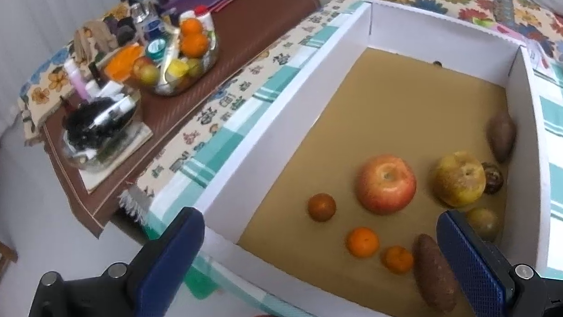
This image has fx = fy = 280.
To put the red apple where the white-walled box at [277, 106] is, should it go right or left in the photo?
Answer:
Left.
For a robot that picked up the yellow pear-like fruit at [458, 178], which way would it carry it to reach the white-walled box at [277, 106], left or right in the frame?
Answer:
Left.
To be placed on the white-walled box at [277, 106], does the reddish-brown small fruit at [321, 207] have to go down or up in the frame?
Answer:
Up.
If the robot picked up the yellow pear-like fruit at [458, 178], which horizontal direction would it need to carry it to reach the reddish-brown small fruit at [321, 207]?
Answer:
Left.
Is the reddish-brown small fruit at [321, 207] wider than what fits between fingers that open to 5 centimeters? (Y/N)
Answer:
N.
